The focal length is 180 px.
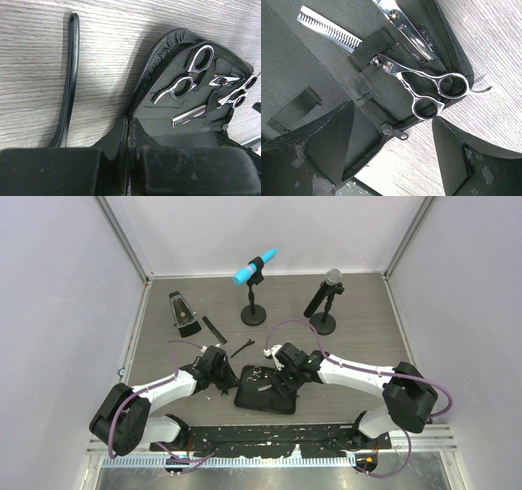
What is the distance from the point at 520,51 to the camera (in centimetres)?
14.6

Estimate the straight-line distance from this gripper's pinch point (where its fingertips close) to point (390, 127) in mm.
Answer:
29

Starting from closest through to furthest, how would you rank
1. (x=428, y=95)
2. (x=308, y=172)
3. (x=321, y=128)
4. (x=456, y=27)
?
1. (x=308, y=172)
2. (x=321, y=128)
3. (x=456, y=27)
4. (x=428, y=95)

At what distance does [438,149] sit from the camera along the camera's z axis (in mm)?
127

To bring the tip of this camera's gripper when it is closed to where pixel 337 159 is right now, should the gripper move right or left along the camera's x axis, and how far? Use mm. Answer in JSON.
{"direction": "left", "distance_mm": 34}

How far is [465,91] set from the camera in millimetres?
153

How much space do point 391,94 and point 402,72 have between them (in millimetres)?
26

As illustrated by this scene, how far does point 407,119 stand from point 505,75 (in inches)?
3.89

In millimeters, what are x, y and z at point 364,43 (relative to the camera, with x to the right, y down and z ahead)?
(-22, -45, 144)

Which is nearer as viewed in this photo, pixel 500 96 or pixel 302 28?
pixel 302 28

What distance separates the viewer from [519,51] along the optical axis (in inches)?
5.74

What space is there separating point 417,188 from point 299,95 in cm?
18.8

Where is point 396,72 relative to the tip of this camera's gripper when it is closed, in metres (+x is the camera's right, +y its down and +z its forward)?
(0.005, -0.040, 0.003)

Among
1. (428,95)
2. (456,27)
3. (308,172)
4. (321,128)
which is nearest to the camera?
(308,172)

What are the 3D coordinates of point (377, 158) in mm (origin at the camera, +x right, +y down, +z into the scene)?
(-18, 75, 217)

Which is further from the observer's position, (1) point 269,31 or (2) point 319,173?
(1) point 269,31

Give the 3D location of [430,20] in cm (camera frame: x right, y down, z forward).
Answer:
(3.0, -6.0, 13.6)

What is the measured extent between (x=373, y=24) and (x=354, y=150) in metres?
0.124

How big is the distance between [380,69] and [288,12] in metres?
0.085

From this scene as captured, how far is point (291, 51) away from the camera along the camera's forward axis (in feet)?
0.491

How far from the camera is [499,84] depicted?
0.161 metres

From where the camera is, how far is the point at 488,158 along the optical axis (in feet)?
0.195

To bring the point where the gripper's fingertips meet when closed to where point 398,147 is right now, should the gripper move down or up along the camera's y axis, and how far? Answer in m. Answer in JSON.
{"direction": "down", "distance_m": 0.039}

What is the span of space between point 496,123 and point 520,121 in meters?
0.023

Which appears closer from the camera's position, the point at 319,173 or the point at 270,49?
the point at 319,173

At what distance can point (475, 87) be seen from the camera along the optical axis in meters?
0.164

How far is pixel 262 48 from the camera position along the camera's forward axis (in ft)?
0.474
